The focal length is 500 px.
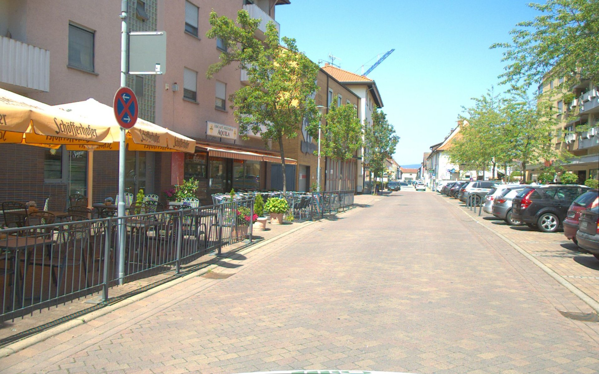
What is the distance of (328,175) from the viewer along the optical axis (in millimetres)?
44174

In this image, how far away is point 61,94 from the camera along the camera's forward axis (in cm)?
1547

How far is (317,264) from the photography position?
9561 mm

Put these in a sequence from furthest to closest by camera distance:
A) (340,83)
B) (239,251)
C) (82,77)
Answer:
(340,83) → (82,77) → (239,251)

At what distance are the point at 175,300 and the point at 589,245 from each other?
26.2 ft

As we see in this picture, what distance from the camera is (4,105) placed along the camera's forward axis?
560 cm

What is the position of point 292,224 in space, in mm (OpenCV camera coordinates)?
(-376, 1272, 16519)

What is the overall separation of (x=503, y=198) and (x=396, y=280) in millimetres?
12868

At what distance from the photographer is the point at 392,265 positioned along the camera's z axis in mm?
9497

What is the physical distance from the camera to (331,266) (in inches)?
368

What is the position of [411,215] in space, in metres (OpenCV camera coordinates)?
(4.85, 1.36, 22.94)

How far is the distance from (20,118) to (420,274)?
639 cm

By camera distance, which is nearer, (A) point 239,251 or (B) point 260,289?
(B) point 260,289

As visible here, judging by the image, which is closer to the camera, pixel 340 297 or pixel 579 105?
pixel 340 297

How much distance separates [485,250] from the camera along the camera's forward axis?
1208 cm

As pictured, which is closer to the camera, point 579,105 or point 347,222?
point 347,222

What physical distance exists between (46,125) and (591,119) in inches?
1701

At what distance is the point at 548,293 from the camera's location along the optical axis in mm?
7706

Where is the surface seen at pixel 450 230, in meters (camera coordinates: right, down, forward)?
(4.71, 1.44, 16.28)

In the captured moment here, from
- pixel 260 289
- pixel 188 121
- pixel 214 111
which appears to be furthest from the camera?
pixel 214 111

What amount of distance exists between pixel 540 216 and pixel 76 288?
14.8 metres

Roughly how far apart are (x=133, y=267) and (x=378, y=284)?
13.4 ft

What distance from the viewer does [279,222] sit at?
16.5m
